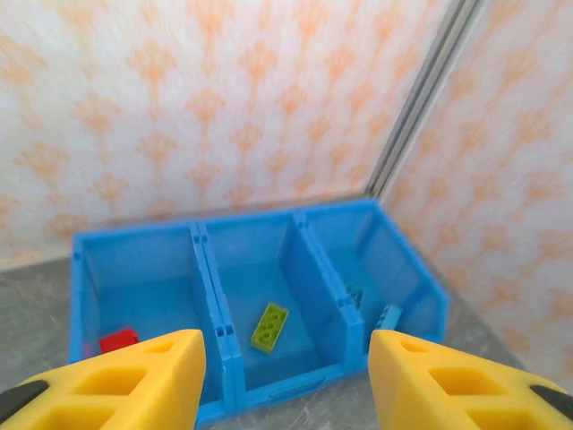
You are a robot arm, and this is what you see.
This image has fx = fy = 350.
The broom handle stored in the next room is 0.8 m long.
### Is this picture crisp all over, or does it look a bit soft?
A bit soft and blurry

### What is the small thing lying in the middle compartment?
A green toy brick

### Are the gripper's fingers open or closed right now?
The gripper is open, with a wide gap between its fingers.

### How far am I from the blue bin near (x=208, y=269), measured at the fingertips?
Roughly 14 inches.

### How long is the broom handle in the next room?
0.8 m

